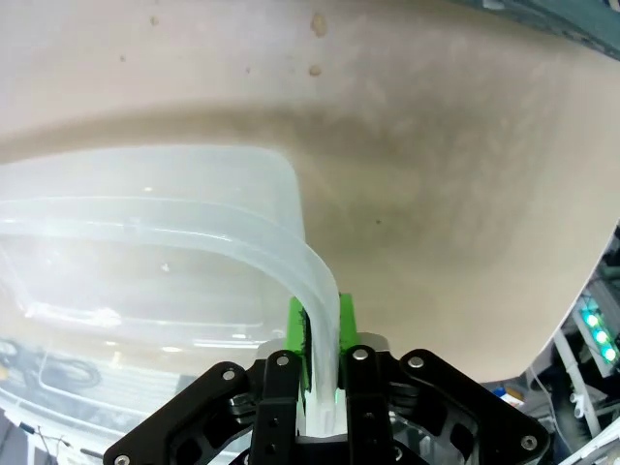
Please tell me the depth of pixel [138, 143] as seen from the camera.
Answer:
Along the camera's viewing axis, pixel [138, 143] is 171 mm out.
I'd like the distance from the camera to pixel [13, 272].
Answer:
Pixel [13, 272] has a depth from the camera of 218 mm.
Please compute the straight-line distance between pixel [482, 183] and pixel [606, 300].
Answer:
Going straight from pixel [482, 183] to pixel [606, 300] covers 1350 mm.
Depth-wise, pixel [606, 300] or pixel [581, 218]: which comes first?
Answer:
Between pixel [606, 300] and pixel [581, 218], the lens is nearest to pixel [581, 218].
how far is it pixel [581, 218] to pixel [241, 269]
Answer:
Straight-line distance, pixel [581, 218] to pixel [241, 269]: 225 mm.
Depth comparison between pixel [334, 147] and pixel [241, 269]: which is farther?
Answer:
Looking at pixel [334, 147] and pixel [241, 269], the one further back is pixel [241, 269].
I want to know how far pixel [482, 183] is from the camera.
Answer:
The z-distance from the camera to pixel [482, 183] is 178 mm.
